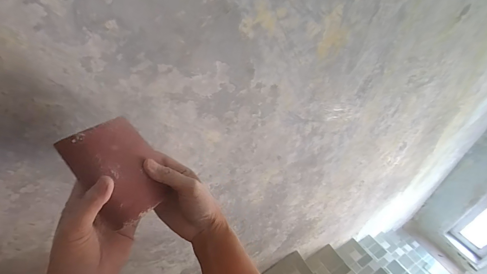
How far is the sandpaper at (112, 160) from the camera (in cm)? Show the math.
Opposite edges: (91, 127), (147, 211)
Real span ~ 10.7 cm
Span in pixels = sqrt((147 - 91)**2 + (211 - 127)**2) = 101 px
Focal length ~ 270 px
Distance from the camera = focal length * real span / span in pixels = 270 * 10.7 / 101 = 28.6 cm
